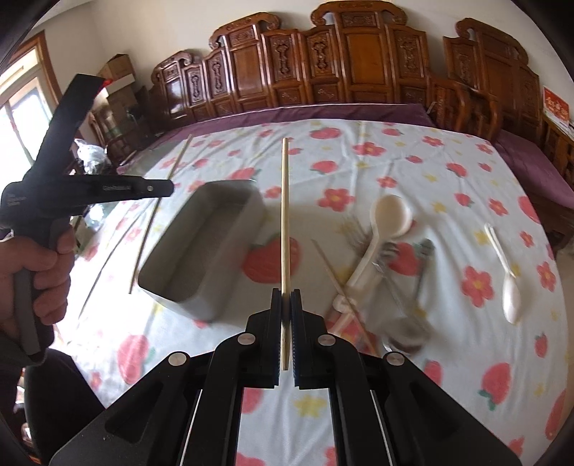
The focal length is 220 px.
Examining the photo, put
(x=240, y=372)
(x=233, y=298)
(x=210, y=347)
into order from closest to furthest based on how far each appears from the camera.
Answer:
(x=240, y=372), (x=210, y=347), (x=233, y=298)

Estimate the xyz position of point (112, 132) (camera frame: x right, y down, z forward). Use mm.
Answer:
(-1525, -962, 1307)

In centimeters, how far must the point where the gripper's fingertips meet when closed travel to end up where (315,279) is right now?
12.8

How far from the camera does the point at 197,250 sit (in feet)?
1.067

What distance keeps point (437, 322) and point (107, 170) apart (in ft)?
6.957

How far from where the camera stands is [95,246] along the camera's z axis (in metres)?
0.435

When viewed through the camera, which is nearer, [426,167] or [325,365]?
[325,365]

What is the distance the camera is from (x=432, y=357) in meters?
0.161

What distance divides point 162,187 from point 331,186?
261 mm

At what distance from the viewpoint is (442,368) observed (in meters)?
0.150

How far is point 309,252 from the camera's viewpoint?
280 mm

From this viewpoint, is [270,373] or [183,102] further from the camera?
[183,102]

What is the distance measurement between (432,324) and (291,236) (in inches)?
8.34

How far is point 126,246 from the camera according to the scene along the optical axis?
38.8 cm

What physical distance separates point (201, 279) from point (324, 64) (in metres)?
1.220

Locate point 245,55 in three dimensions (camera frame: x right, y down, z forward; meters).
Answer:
(-0.250, -1.153, 0.981)

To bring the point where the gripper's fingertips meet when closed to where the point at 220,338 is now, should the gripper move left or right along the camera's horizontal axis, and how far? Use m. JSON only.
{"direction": "left", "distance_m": 0.076}

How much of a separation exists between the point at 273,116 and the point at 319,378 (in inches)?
46.20

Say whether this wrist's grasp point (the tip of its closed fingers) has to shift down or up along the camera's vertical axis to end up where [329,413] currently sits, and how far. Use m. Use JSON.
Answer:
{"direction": "down", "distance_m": 0.121}

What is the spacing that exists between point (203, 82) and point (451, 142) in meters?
1.545

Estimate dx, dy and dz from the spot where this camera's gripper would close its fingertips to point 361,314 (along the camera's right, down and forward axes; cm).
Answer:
(7.8, 4.0, 8.3)

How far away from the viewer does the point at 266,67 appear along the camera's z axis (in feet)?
3.304

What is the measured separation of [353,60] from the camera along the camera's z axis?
0.822 meters

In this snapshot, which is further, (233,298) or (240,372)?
(233,298)

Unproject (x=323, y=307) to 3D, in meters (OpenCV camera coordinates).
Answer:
(0.040, 0.070, 0.229)

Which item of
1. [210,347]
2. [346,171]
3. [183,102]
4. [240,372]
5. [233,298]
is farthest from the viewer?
[183,102]

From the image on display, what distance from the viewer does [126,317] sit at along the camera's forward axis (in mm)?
270
